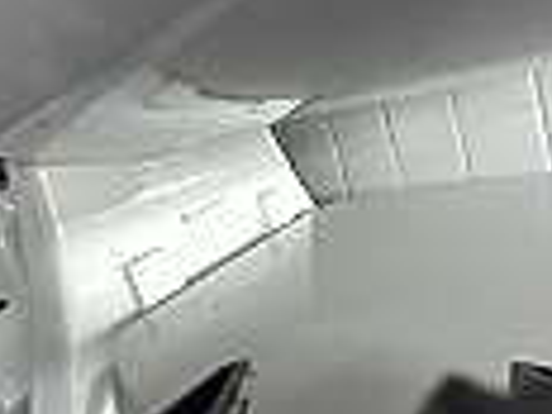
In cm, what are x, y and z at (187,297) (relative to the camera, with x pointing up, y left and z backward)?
(-7.4, 7.1, -35.3)

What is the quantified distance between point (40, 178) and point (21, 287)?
0.43m

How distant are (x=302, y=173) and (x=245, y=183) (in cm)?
21.1

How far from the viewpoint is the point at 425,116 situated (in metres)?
0.50

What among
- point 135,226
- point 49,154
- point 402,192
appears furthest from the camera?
point 402,192

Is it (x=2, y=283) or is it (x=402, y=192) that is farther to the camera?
(x=2, y=283)

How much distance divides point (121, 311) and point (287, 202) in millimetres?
213

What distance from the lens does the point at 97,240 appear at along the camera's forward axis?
0.32m

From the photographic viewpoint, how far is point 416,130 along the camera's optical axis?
1.688 ft

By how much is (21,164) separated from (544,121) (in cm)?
48.1

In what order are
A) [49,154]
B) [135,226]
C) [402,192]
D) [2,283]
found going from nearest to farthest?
[49,154] → [135,226] → [402,192] → [2,283]

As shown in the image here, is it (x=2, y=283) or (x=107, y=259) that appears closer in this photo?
(x=107, y=259)

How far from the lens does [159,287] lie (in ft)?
1.10

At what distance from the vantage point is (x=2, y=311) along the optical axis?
623 millimetres

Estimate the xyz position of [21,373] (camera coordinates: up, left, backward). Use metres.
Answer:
(-0.237, 0.359, -0.625)

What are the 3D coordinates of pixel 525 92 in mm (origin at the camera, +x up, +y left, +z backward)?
(122, -267, -437)

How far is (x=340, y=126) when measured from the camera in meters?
0.57

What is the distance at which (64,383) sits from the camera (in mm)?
292

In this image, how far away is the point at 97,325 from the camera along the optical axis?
0.999 ft

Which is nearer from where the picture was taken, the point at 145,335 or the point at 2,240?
the point at 145,335

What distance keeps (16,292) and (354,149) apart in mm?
523

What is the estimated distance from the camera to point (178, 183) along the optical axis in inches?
14.64

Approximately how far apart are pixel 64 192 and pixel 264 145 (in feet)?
0.69
